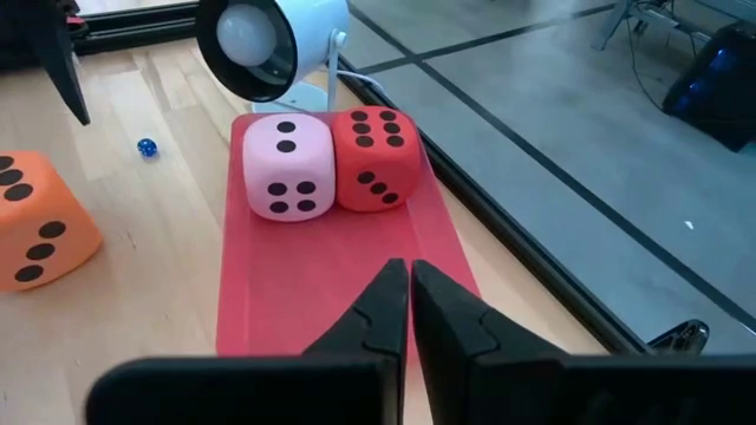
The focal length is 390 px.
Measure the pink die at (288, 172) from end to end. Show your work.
Real size ≈ 10.2 cm
Opposite edges: (285, 113), (292, 220)
Size in pixels = √((292 − 285)² + (220 − 113)²) = 107 px
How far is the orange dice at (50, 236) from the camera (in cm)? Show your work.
Real size ≈ 9.7 cm
Opposite edges: (50, 163), (50, 281)
Size in pixels = 281 − 163 = 118 px
Depth = focal length × real size / size in pixels = 390 × 9.7 / 118 = 32.1 cm
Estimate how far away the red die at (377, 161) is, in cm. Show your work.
Real size ≈ 10.3 cm
Opposite edges: (374, 107), (381, 209)
Size in pixels = √((381 − 374)² + (209 − 107)²) = 102 px
Depth = focal length × real size / size in pixels = 390 × 10.3 / 102 = 39.4 cm
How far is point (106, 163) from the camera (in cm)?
40.6
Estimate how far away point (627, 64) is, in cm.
259.6
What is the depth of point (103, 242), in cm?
34.7
